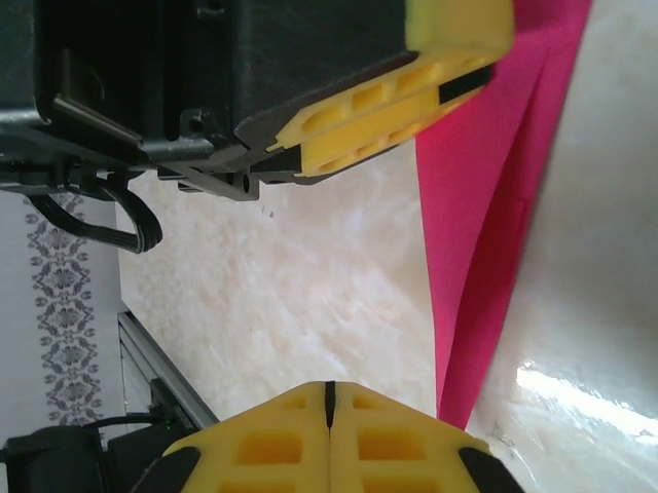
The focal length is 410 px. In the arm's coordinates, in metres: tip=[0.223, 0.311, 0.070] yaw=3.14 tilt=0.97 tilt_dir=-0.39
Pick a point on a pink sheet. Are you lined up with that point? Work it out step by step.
Pink sheet: pixel (483, 156)
Spot straight below the gripper: (479, 346)
Gap right in the image: about -0.001 m
Gap up in the image: about 0.059 m
Image right, in the arm's axes = (cos(yaw), sin(yaw)) = (cos(3.14), sin(3.14)) = (-1.000, 0.002)
Image up, in the arm's axes = (-sin(yaw), cos(yaw)) = (-0.002, -1.000)
Move = gap right * image right + gap up * image up = -0.001 * (-1.000, 0.002) + 0.059 * (-0.002, -1.000) = (0.001, -0.059) m
Goal = tip + move = (0.223, 0.311) + (0.001, -0.059) = (0.224, 0.252) m
Length of the move = sqrt(0.001^2 + (-0.059)^2) = 0.059 m
Lined up (within 0.02 m)? 0.059 >= 0.02, so no
